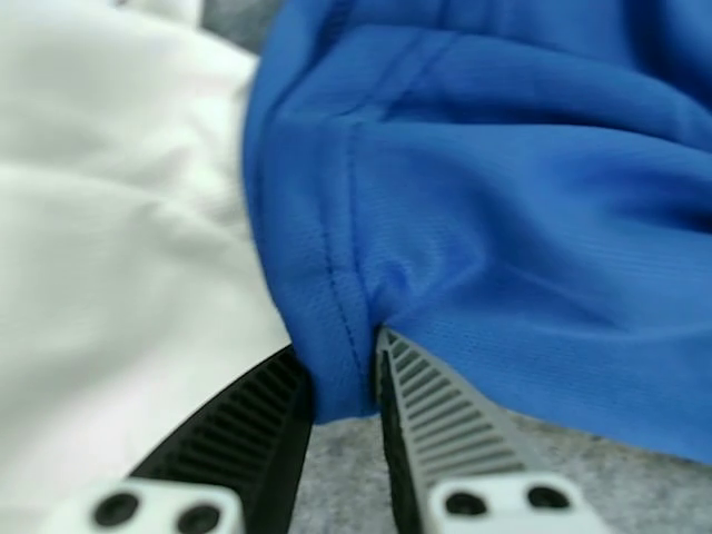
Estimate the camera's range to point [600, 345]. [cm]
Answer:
About 13.0 cm.
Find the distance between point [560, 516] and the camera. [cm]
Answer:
About 7.0 cm.
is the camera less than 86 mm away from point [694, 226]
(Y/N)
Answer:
N.
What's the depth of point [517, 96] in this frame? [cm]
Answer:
About 12.6 cm.
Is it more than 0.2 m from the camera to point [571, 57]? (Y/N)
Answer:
N.
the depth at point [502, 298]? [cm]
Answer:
About 13.1 cm.
